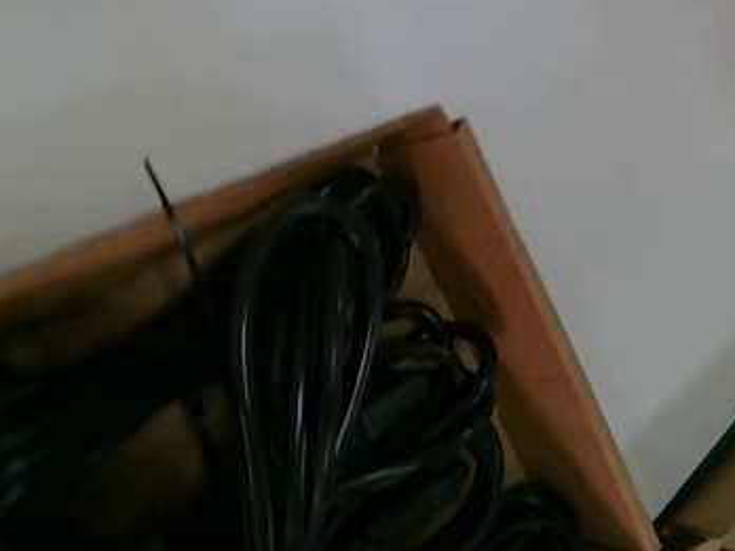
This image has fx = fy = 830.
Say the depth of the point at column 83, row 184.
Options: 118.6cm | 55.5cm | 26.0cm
26.0cm
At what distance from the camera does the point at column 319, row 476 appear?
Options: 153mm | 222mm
222mm
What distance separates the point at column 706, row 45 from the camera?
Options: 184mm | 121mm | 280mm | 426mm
426mm
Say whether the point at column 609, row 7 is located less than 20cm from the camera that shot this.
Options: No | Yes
No
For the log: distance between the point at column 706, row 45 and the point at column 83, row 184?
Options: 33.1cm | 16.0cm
33.1cm
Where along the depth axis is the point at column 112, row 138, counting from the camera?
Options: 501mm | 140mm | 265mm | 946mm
265mm
